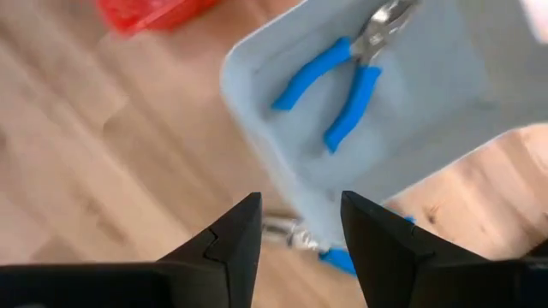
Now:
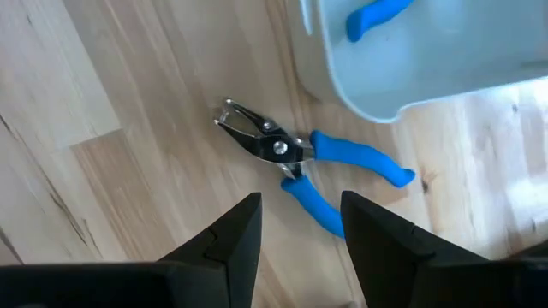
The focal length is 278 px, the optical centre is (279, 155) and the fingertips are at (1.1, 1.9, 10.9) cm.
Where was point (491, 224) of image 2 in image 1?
[504, 228]
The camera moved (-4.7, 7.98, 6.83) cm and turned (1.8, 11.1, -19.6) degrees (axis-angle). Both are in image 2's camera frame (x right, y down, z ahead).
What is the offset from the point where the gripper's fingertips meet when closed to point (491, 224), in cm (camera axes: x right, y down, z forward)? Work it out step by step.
Match in image 1: (504, 228)
Lens distortion: small
With the camera's turn undone = (504, 228) rotated by (-1.8, -11.1, 19.6) degrees = (396, 284)
Disparity in x = 396 - 491 = -95 px
Pixels from centre = 396 - 279 = 117 px
Depth = (focal length * move right - pixels from centre * move ahead) / disparity = (278 * (-4.7) - 117 * 6.83) / (-95) = (-1306.6 - 799.11) / (-95) = -2105.71 / (-95) = 22.2 cm
Right of the camera ~ 17.2 cm
Down from the camera ~ 5.6 cm
Offset = (right, down, depth) - fingertips = (17.2, 5.6, 22.2) - (1.1, 1.9, 10.9) = (16.1, 3.7, 11.3) cm
Is that point where the fingertips would close? no
